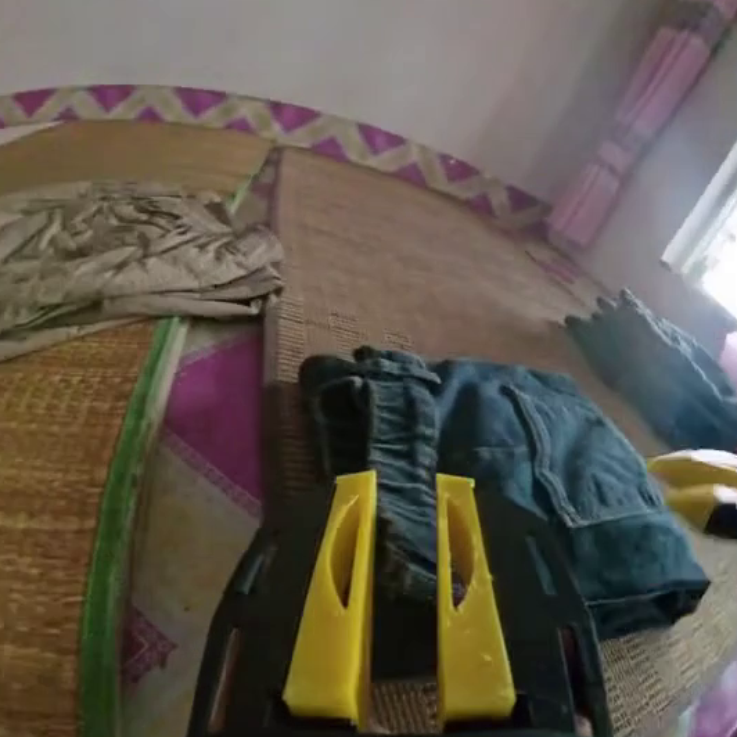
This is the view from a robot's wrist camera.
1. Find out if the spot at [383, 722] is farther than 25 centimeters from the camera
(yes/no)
no
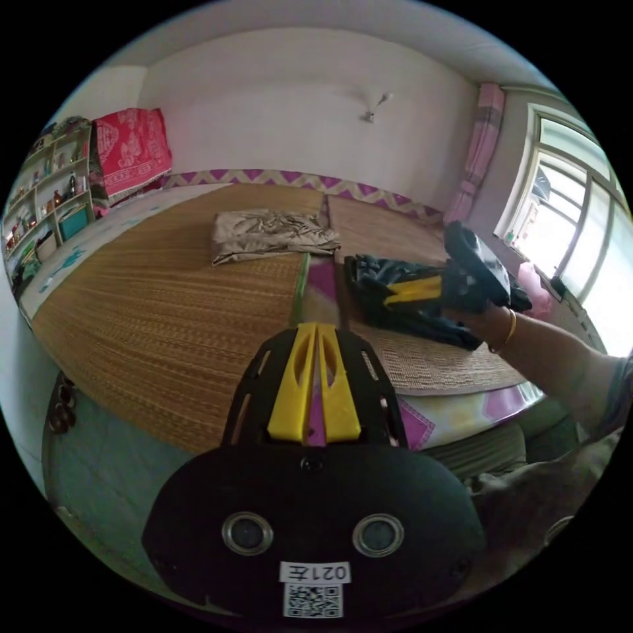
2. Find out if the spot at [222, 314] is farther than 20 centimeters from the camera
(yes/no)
yes
